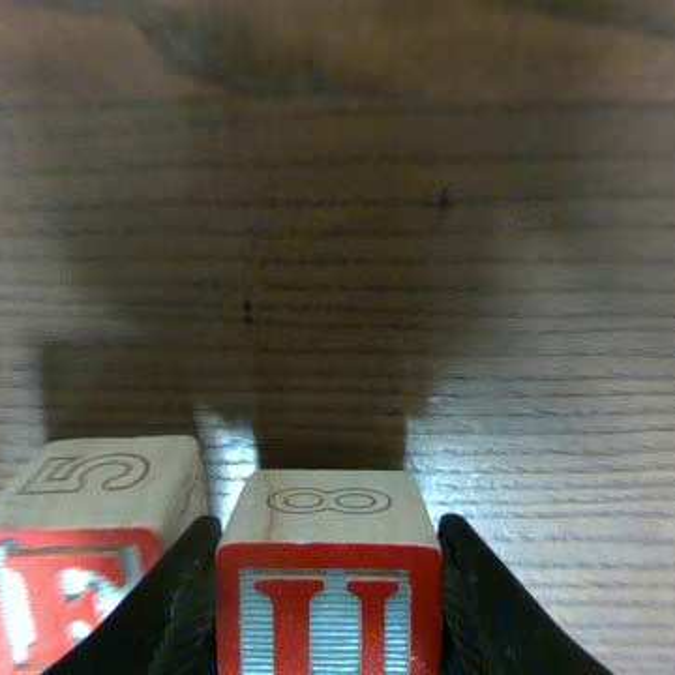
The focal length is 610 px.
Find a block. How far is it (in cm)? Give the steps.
Position in the image: (327, 552)
Edge pixels: (216, 572), (441, 572)
Apparent size = 441 - 216 = 225 px
True size: about 2.9 cm
Distance from the camera = focal length * true size / apparent size = 610 * 2.9 / 225 = 7.9 cm
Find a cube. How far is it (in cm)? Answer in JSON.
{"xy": [94, 509], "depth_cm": 9.2}
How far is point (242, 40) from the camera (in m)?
0.10
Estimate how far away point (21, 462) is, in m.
0.12
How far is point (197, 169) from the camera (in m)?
0.10
